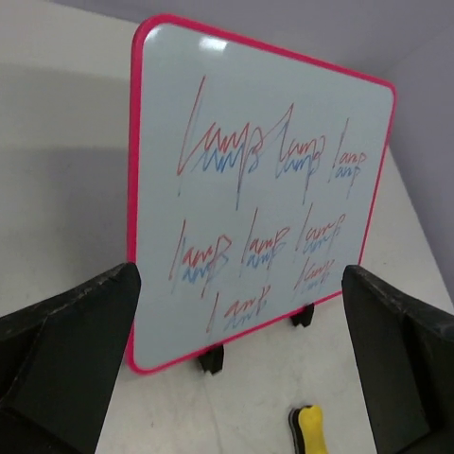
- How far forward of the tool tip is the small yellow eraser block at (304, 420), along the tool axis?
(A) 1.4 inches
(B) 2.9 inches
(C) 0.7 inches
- (C)
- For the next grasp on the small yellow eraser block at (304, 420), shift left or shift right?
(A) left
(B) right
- (B)
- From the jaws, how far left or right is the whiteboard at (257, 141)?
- Right: 0.3 inches
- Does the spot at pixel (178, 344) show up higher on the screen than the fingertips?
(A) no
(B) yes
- (A)
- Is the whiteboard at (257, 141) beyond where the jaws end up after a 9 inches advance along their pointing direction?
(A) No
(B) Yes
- (A)
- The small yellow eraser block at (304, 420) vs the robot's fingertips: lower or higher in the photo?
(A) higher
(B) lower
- (B)
